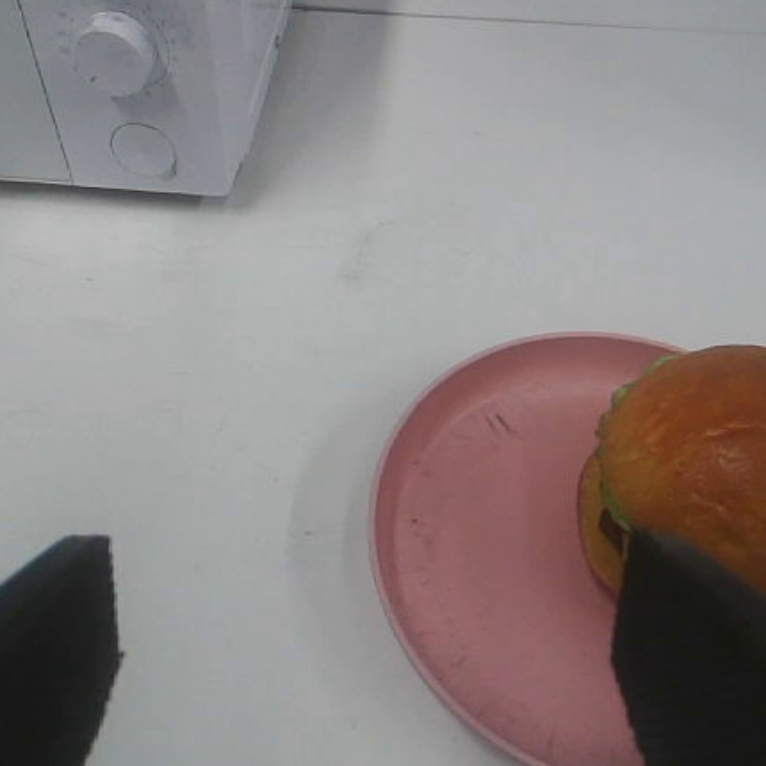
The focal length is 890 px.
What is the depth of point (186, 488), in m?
0.42
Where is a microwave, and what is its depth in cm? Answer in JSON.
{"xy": [73, 81], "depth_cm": 47.5}
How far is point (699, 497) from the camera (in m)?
0.28
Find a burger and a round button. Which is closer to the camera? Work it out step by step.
Burger: at (743, 451), depth ≈ 27.2 cm
Round button: at (141, 148), depth ≈ 50.4 cm
Comparison: 27.2 < 50.4
Answer: burger
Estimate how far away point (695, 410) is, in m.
0.29
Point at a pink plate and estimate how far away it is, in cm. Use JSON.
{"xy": [501, 615], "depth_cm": 37.2}
